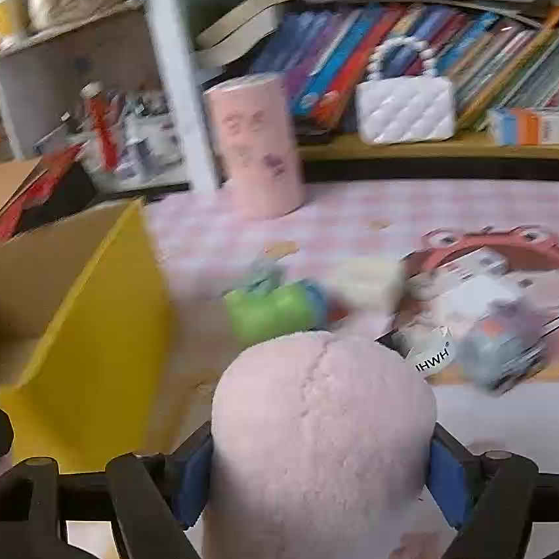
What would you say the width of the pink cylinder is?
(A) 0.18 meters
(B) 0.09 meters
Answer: (B)
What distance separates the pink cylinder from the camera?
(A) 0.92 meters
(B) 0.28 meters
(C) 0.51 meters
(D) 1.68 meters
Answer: (C)
